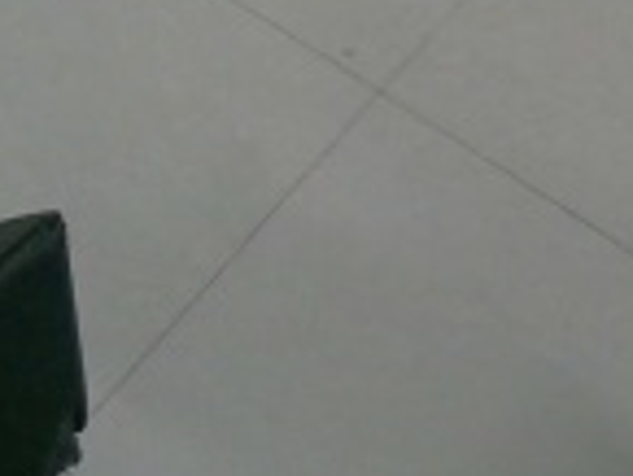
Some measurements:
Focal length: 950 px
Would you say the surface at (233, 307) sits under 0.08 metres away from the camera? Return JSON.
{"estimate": false}

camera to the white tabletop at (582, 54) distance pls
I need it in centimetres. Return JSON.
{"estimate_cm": 17}

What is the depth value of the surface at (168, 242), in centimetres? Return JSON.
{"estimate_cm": 17}

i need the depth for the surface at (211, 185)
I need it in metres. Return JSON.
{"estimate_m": 0.17}

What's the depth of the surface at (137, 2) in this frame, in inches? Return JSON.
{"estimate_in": 8}

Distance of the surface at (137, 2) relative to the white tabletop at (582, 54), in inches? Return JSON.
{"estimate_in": 3}

